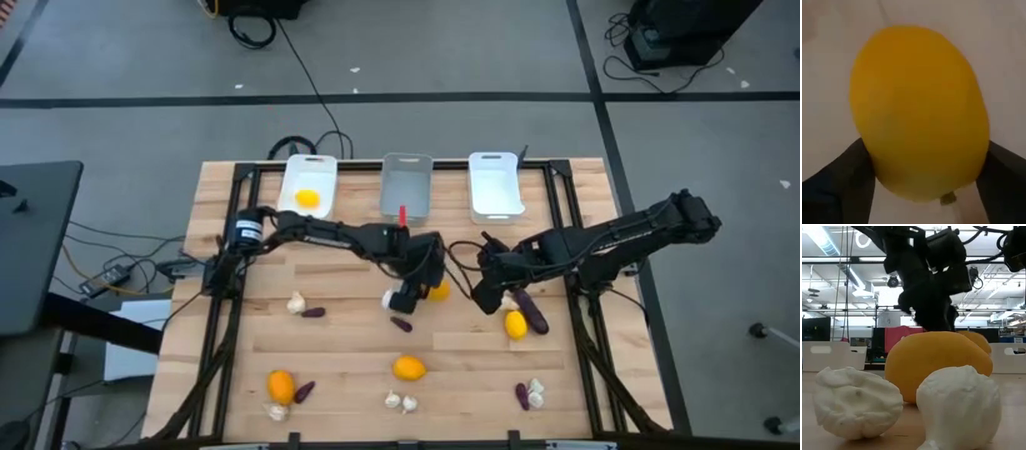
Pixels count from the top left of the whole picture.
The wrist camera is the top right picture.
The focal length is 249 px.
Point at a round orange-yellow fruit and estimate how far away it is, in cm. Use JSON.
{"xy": [920, 113], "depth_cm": 8.3}
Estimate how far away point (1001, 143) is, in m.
0.16
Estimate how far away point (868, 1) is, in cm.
17.7
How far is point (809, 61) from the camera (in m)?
0.17
